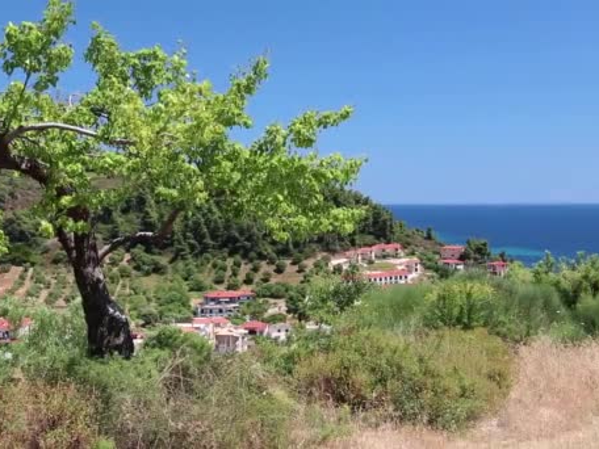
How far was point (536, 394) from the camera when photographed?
812 centimetres

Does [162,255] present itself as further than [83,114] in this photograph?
Yes

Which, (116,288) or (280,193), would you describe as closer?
(280,193)

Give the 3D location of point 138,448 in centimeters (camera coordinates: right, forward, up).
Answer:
(-121, 543, -169)

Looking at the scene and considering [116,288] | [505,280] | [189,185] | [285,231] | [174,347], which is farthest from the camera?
[116,288]

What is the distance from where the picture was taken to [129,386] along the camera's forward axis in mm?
5712

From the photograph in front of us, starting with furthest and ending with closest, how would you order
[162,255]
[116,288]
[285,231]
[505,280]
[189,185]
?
[162,255], [116,288], [505,280], [285,231], [189,185]

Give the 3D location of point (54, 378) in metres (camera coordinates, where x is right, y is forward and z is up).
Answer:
(-2.06, 6.05, -1.30)

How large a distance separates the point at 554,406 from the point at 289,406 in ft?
10.2

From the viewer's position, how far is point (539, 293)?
12.6 meters

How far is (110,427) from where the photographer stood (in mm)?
5525

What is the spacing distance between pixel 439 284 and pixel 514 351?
2.37 metres

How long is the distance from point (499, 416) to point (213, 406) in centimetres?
327

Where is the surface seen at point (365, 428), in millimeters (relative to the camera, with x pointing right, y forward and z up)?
(613, 6661, -1887)

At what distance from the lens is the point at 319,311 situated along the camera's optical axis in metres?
10.4

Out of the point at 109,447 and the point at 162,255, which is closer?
the point at 109,447

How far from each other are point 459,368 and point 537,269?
30.9ft

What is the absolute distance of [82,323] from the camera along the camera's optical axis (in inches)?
312

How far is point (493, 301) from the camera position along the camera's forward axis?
1119 cm

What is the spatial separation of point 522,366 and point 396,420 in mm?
2919

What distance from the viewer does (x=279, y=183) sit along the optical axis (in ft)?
18.6

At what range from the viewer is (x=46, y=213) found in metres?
5.54

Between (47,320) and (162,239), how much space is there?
1916 millimetres
